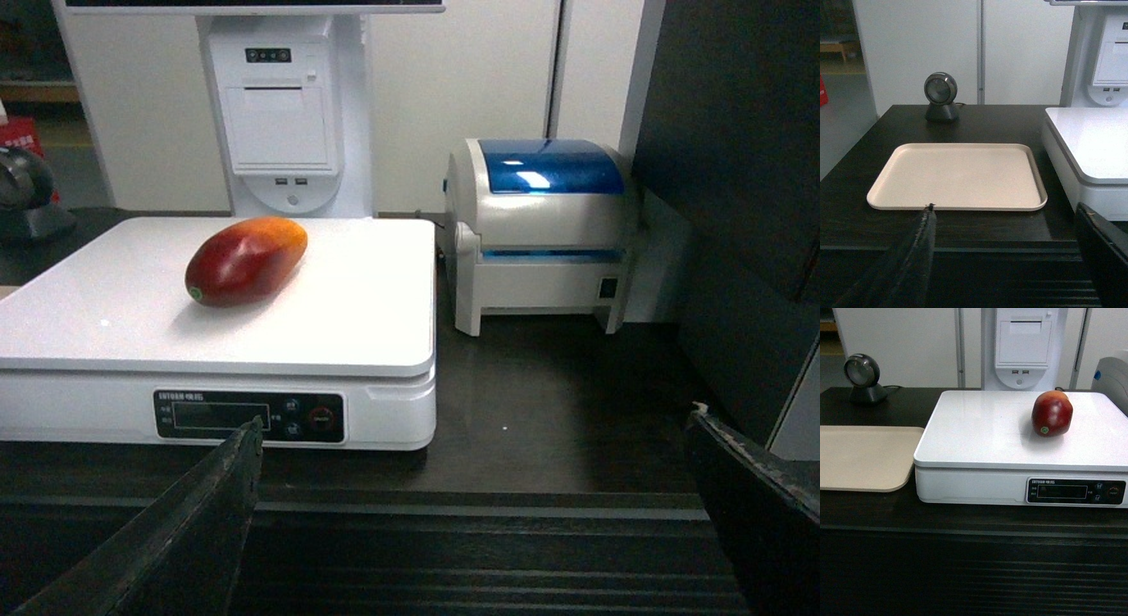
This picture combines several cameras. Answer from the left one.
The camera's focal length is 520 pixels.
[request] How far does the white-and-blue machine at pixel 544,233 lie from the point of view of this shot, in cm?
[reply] The depth is 48.1 cm.
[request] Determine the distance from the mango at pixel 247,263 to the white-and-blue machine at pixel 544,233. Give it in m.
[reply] Around 0.265 m, point to point.
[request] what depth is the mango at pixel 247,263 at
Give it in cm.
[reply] Its depth is about 37.8 cm.
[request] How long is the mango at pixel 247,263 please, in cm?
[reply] Around 9.9 cm, longest side.
